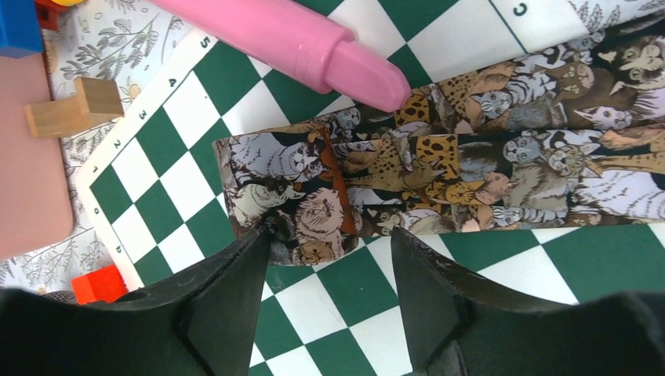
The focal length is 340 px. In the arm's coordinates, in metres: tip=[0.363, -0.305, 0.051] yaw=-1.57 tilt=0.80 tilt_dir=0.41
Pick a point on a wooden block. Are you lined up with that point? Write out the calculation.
Wooden block: pixel (65, 117)
Where the gripper would land if lowered straight down: (329, 234)
Error right in the picture ≈ -0.232 m
Error up in the picture ≈ 0.057 m
Picture right, in the arm's axes = (cos(yaw), sin(yaw)) = (cos(-1.57), sin(-1.57)) = (0.001, -1.000)
Picture up, in the arm's axes = (-sin(yaw), cos(yaw)) = (1.000, 0.001)
Move = error right × picture right + error up × picture up = -0.232 × (0.001, -1.000) + 0.057 × (1.000, 0.001) = (0.057, 0.232) m
Target = tip + move = (0.363, -0.305) + (0.057, 0.232) = (0.420, -0.073) m
Distance to move = √(0.057² + 0.232²) = 0.239 m
Lined up (within 0.02 m)? 0.239 ≥ 0.02, so no
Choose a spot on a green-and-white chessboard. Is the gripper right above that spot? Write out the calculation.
Green-and-white chessboard: pixel (328, 332)
Where the gripper would land if lowered straight down: (329, 234)
Error right in the picture ≈ -0.017 m
Error up in the picture ≈ -0.075 m
Picture right, in the arm's axes = (cos(yaw), sin(yaw)) = (cos(-1.57), sin(-1.57)) = (0.001, -1.000)
Picture up, in the arm's axes = (-sin(yaw), cos(yaw)) = (1.000, 0.001)
Move = error right × picture right + error up × picture up = -0.017 × (0.001, -1.000) + (-0.075) × (1.000, 0.001) = (-0.075, 0.017) m
Target = tip + move = (0.363, -0.305) + (-0.075, 0.017) = (0.288, -0.288) m
Distance to move = √((-0.075)² + 0.017²) = 0.077 m
Lined up (within 0.02 m)? 0.077 ≥ 0.02, so no
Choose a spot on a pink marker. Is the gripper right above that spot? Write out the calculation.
Pink marker: pixel (273, 29)
Where the gripper would land if lowered straight down: (329, 234)
Error right in the picture ≈ -0.030 m
Error up in the picture ≈ 0.090 m
Picture right, in the arm's axes = (cos(yaw), sin(yaw)) = (cos(-1.57), sin(-1.57)) = (0.001, -1.000)
Picture up, in the arm's axes = (-sin(yaw), cos(yaw)) = (1.000, 0.001)
Move = error right × picture right + error up × picture up = -0.030 × (0.001, -1.000) + 0.090 × (1.000, 0.001) = (0.090, 0.030) m
Target = tip + move = (0.363, -0.305) + (0.090, 0.030) = (0.453, -0.275) m
Distance to move = √(0.090² + 0.030²) = 0.095 m
Lined up (within 0.02 m)? 0.095 ≥ 0.02, so no
